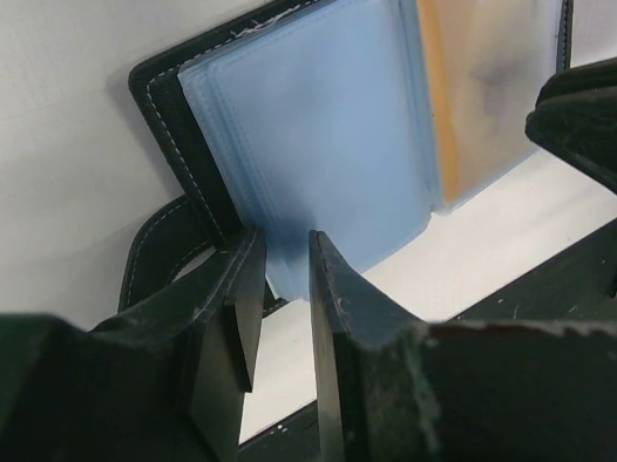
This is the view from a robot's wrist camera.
Question: what sideways move puts the gripper in line with the gold credit card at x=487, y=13?
Answer: Right 65 millimeters.

Question: Please report the distance between the fingertips and the card holder at x=273, y=150.
Answer: About 31 millimeters.

Question: How far is the gold credit card beyond where the jaws currently end, along the gripper axis?
Answer: About 56 millimeters.

